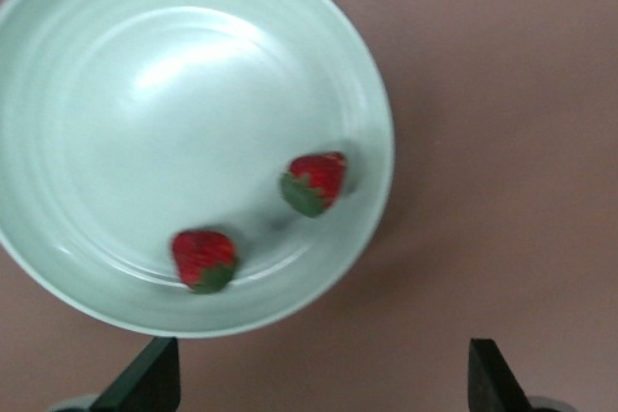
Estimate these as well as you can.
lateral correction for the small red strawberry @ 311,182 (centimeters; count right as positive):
-1.2
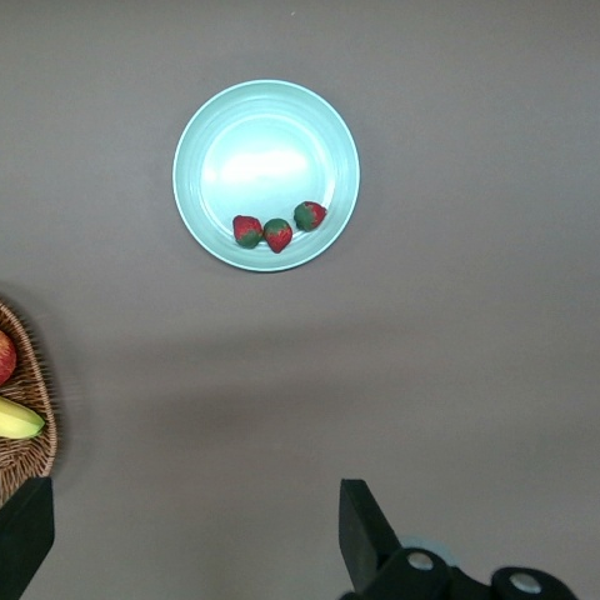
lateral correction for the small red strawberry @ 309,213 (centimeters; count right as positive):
9.4
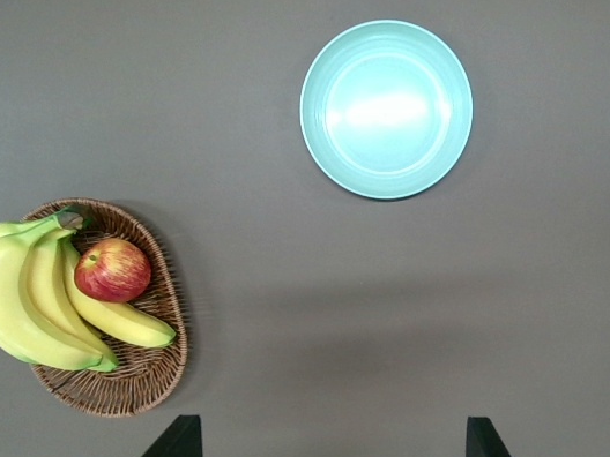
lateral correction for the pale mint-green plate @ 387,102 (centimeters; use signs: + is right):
3.7
